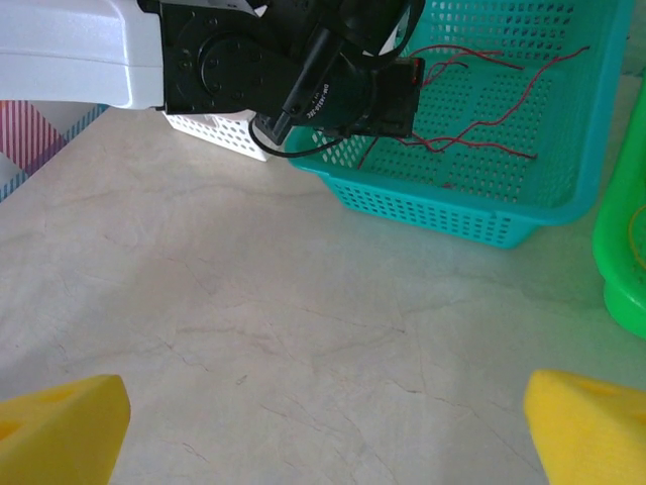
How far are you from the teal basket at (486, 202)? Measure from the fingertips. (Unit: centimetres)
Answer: 25.5 cm
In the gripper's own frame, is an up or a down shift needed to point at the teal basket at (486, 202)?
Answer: down
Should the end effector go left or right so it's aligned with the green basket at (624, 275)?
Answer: right
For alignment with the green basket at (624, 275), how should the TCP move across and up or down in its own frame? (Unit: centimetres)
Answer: right: 20.0 cm and down: 6.0 cm
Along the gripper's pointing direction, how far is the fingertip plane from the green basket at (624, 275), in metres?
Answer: 0.156 m
